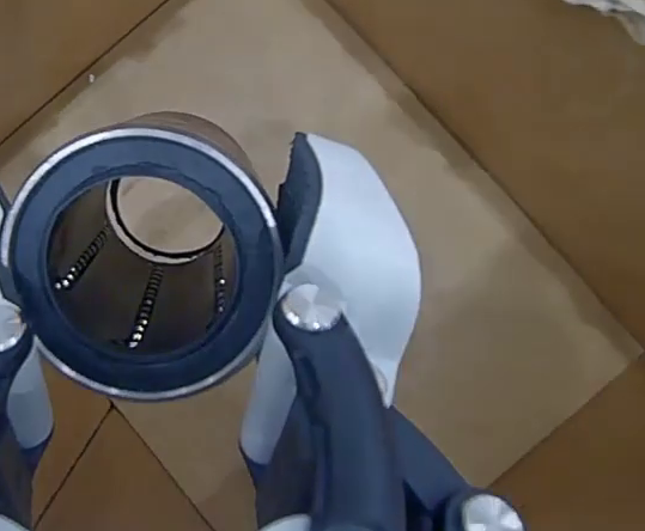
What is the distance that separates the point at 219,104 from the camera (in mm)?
280

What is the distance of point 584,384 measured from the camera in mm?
316

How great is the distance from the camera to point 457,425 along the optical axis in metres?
0.31

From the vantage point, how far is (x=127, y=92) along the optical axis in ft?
0.89

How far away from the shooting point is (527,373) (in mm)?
312

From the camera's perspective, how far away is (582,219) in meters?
0.27

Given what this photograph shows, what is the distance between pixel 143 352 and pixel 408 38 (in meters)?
0.21

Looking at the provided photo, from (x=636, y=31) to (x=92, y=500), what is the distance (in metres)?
0.23

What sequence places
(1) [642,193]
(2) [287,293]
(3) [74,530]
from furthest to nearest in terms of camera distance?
(1) [642,193] > (3) [74,530] > (2) [287,293]

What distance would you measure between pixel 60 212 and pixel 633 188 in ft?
0.67

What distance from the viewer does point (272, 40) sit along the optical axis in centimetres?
28.3

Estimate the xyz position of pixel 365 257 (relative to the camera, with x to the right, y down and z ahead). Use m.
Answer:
(0.005, -0.001, 0.092)

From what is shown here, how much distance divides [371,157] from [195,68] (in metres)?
0.10

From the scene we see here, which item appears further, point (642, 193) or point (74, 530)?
point (642, 193)

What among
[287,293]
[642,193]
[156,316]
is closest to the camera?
[287,293]

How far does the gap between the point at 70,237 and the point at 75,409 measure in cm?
16.8

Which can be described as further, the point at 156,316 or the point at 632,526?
the point at 632,526

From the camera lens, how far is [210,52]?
0.911ft

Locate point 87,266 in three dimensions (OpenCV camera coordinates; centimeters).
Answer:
(-4.6, 0.1, 10.6)

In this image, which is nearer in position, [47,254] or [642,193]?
[47,254]

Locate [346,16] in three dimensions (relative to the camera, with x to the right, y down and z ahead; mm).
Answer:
(12, -124, 284)

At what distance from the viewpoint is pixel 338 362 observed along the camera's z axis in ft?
0.27

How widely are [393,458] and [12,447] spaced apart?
0.170 feet
